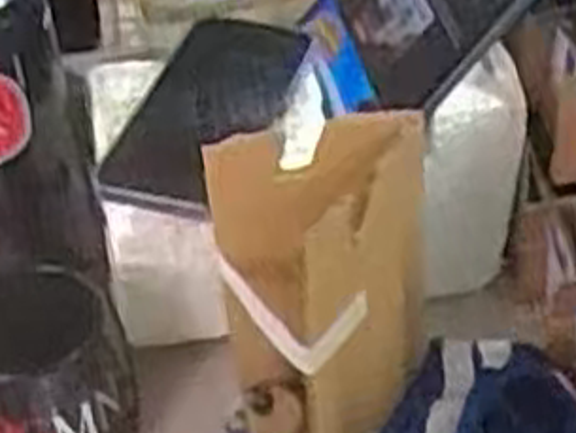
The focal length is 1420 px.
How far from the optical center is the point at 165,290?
0.853m

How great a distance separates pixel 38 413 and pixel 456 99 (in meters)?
0.291

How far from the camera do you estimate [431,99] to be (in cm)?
80.9

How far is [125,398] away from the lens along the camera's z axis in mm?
822

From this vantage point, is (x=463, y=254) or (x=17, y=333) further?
(x=463, y=254)

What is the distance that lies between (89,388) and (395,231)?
18.9 centimetres

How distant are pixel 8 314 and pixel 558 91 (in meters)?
0.344

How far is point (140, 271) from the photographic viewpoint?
0.838 m

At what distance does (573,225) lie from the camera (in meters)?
0.843

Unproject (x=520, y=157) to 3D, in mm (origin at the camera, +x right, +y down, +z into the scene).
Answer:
(137, -35, 833)

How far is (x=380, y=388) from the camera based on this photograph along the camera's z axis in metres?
0.806

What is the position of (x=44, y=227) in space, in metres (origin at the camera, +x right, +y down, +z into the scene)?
(-0.157, 0.007, 0.920)

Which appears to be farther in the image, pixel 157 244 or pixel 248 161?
pixel 157 244

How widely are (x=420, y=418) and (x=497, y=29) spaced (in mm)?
220

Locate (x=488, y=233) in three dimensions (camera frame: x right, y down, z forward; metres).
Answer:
(0.122, 0.010, 0.862)

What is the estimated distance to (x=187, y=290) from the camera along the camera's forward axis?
2.790 feet

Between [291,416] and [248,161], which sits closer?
[248,161]

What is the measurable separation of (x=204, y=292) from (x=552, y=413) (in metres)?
0.223

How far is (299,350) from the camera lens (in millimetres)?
706

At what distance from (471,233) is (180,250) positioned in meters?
0.179

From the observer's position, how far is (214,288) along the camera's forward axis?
0.849 m
